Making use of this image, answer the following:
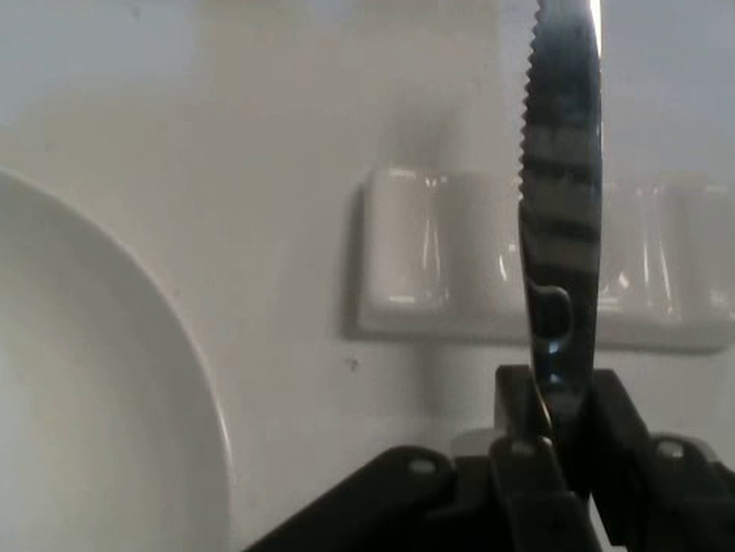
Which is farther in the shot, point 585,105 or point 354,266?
point 354,266

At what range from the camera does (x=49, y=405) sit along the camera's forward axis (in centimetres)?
22.8

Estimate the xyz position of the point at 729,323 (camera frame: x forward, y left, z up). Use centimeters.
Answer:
(23.0, -9.0, -1.2)

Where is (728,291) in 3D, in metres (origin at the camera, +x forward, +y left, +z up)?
(0.232, -0.090, -0.004)

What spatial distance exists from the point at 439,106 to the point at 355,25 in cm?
3.4

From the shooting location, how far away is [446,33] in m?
0.267

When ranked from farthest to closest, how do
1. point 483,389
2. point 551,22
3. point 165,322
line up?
point 483,389 > point 165,322 > point 551,22

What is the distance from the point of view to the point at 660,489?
126 mm

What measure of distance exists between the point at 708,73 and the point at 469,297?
0.106 metres

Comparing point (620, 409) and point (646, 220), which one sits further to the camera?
point (646, 220)

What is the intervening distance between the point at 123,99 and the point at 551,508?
18.2 cm

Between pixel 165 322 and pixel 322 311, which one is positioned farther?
pixel 322 311

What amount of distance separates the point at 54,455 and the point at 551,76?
0.485 ft

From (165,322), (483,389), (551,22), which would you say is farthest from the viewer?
(483,389)

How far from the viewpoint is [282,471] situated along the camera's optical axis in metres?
0.232

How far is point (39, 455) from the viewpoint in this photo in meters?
0.225

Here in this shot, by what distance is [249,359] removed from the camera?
239 millimetres

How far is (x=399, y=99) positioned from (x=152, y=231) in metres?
0.077

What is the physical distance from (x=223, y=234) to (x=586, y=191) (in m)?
0.115

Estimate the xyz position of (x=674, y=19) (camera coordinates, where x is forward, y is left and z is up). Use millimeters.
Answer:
(274, -91, 76)

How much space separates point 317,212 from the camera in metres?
0.251

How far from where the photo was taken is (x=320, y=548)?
0.116m

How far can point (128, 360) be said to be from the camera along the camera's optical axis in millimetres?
226
